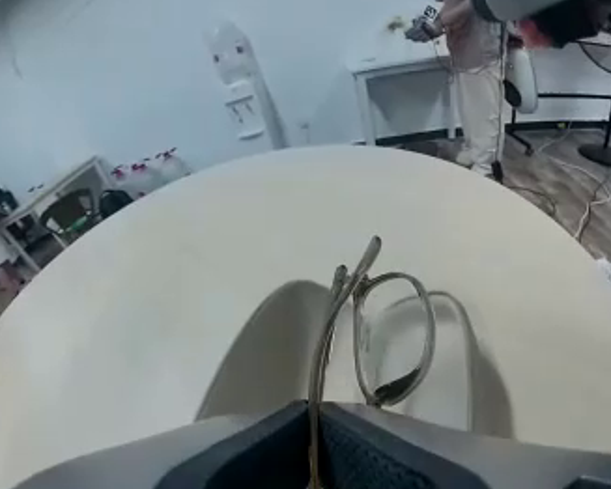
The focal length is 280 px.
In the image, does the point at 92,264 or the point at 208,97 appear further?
the point at 208,97

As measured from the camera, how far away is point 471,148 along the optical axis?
1.53 metres

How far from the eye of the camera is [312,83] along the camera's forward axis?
6.899 feet

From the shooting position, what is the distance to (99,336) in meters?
0.29

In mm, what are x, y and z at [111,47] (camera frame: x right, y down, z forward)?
(-1669, -1744, 1912)

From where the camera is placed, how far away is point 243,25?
72.86 inches

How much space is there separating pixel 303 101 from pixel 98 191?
2405mm

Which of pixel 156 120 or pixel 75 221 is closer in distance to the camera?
pixel 75 221

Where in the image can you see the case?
(443, 387)

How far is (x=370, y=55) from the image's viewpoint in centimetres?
193.6

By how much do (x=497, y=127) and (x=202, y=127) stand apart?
2.26 meters

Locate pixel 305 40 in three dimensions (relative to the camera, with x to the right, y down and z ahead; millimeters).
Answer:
(-1, -1556, 1905)

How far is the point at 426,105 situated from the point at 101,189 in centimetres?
333.3

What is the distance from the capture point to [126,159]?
256.4cm

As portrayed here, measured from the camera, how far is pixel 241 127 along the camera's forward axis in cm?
211.6

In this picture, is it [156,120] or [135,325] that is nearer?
[135,325]

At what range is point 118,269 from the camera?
0.40m

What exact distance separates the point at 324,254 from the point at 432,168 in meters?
0.21
